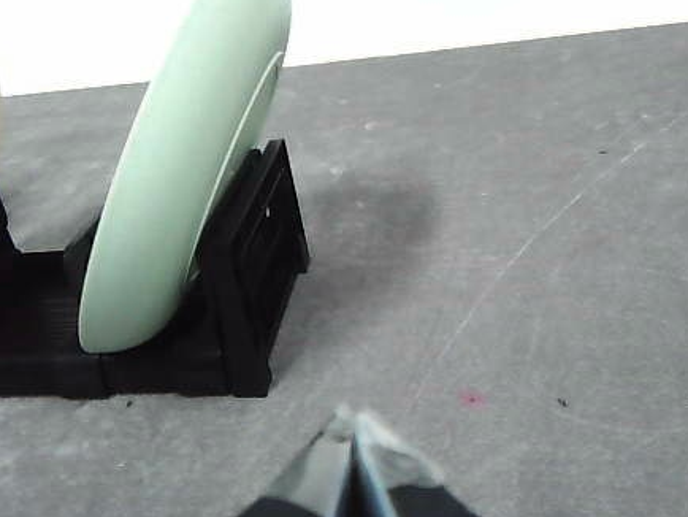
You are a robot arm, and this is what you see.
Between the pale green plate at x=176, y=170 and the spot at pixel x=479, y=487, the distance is 6.2 inches.
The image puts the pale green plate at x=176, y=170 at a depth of 9.6 inches.
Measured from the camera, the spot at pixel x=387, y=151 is 21.4 inches away.
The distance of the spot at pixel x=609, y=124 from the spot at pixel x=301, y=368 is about 12.5 inches.
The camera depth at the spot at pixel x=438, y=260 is 15.8 inches.
